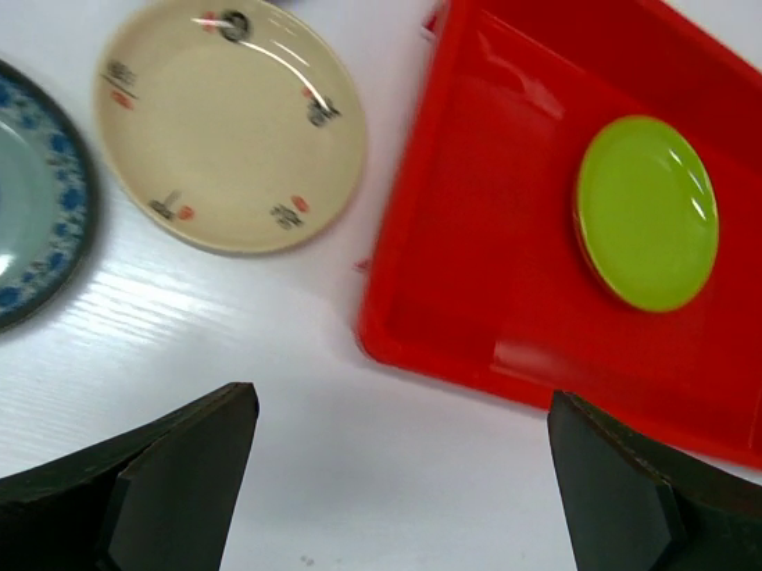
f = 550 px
**what's the side-to-side gap from the fingers to the red plastic bin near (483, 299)**
0.050m to the right

**I need the approach-axis distance from the fingertips to the blue-grey patterned plate near (36, 181).**
About 0.160m

**how much further does the gripper need to advance to be level with the red plastic bin**
About 0.189m

**Is the gripper going to be short of the cream plate near (231, 117) even after moving 0.1m in the direction it points? True or false?**
True

**Looking at the image, how far left or right of the fingertips is the cream plate near (231, 117)?**
0.109m to the left

**Left or right of the claw is the blue-grey patterned plate near (36, 181)?**
Left

